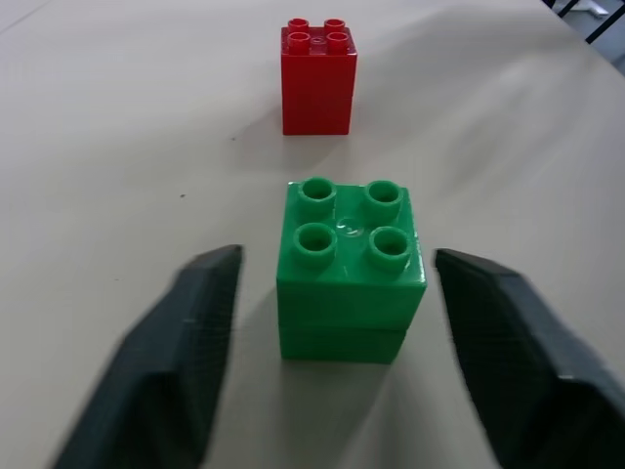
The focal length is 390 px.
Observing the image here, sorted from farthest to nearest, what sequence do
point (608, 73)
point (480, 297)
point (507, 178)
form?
point (608, 73), point (507, 178), point (480, 297)

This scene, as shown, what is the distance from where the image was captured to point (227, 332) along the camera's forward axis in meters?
0.087

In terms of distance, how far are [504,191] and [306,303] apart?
0.106 meters

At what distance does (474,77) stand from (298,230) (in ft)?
0.612

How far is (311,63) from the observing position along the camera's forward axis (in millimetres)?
159

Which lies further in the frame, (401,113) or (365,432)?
(401,113)

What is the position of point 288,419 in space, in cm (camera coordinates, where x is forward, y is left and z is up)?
(9.4, 0.6, -4.5)

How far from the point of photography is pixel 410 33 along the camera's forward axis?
26.2 cm

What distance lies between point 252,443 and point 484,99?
0.197 m

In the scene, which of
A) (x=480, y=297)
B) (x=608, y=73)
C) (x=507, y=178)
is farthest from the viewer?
(x=608, y=73)

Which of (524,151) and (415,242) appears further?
(524,151)

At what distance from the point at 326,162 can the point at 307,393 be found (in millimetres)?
100

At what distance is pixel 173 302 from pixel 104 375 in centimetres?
1.6

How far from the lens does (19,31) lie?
0.260 metres

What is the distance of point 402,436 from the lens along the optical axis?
91 mm

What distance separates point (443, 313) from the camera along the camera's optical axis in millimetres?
112

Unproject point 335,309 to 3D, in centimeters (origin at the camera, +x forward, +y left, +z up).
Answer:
(8.9, -0.5, -1.7)

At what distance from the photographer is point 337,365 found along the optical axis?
4.06 inches

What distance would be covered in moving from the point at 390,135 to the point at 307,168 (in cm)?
4.5

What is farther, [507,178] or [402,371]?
[507,178]

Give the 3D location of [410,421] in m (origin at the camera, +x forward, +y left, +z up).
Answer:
(0.093, -0.024, -0.045)

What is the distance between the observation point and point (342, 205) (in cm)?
9.7

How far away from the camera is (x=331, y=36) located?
16.1cm
